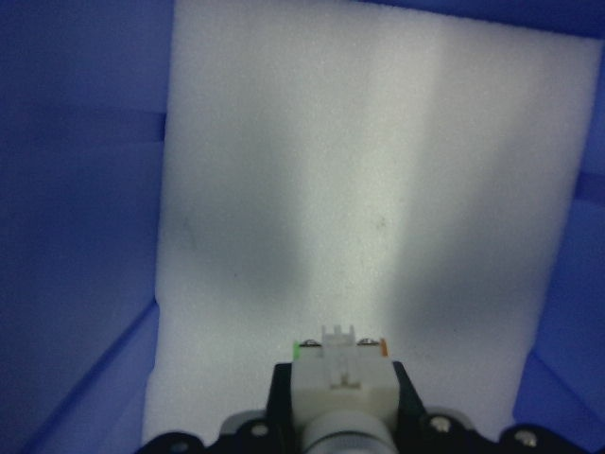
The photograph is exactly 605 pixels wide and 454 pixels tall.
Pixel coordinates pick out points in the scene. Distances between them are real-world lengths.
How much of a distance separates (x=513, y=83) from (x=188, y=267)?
0.18 meters

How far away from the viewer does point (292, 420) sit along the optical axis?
12.8 centimetres

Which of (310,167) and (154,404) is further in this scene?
(154,404)

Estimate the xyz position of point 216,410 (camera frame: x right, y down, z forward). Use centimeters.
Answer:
(-4.9, 10.0, 23.8)

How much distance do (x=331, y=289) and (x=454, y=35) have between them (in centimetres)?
13.2

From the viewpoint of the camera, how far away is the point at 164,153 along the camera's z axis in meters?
0.19

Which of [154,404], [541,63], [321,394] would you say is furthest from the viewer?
[154,404]

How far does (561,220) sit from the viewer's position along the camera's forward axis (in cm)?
21.5

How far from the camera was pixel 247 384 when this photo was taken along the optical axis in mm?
235

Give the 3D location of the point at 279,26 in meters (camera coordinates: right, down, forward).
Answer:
(-0.012, -0.089, 0.194)

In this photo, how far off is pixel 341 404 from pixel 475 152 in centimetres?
13.5

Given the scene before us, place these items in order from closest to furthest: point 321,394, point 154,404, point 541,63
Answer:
1. point 321,394
2. point 541,63
3. point 154,404

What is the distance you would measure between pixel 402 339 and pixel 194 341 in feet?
0.36

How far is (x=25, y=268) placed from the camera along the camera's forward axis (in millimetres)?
106

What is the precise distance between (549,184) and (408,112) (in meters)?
0.08

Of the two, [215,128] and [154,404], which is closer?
[215,128]

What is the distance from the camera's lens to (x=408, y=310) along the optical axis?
0.731 ft

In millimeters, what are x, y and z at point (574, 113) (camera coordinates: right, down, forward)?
(125, -53, 203)

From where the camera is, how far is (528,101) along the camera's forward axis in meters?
0.20

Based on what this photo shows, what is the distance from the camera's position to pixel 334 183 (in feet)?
0.68

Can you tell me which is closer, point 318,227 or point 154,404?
point 318,227

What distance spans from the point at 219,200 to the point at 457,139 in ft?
0.38

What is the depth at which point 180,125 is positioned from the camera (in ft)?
0.64
